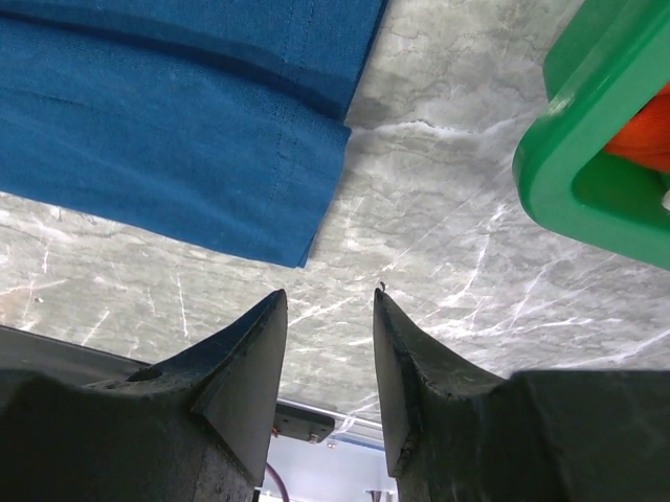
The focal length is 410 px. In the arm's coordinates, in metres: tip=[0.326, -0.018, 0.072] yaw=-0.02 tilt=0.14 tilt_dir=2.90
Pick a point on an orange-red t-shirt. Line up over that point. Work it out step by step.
Orange-red t-shirt: at (644, 141)
Spot straight below the gripper: (350, 191)
Error right in the picture ≈ 0.080 m
Error up in the picture ≈ 0.065 m
Picture right, in the arm's axes = (cos(yaw), sin(yaw)) = (cos(-0.02), sin(-0.02)) = (1.000, -0.020)
Picture up, in the arm's axes = (-sin(yaw), cos(yaw)) = (0.020, 1.000)
Move = error right · picture right + error up · picture up = 0.080 · (1.000, -0.020) + 0.065 · (0.020, 1.000) = (0.081, 0.063) m
Goal = tip + move = (0.326, -0.018) + (0.081, 0.063) = (0.407, 0.045) m
Length of the move = √(0.081² + 0.063²) = 0.103 m
Already lined up (within 0.02 m)? 0.103 ≥ 0.02, so no
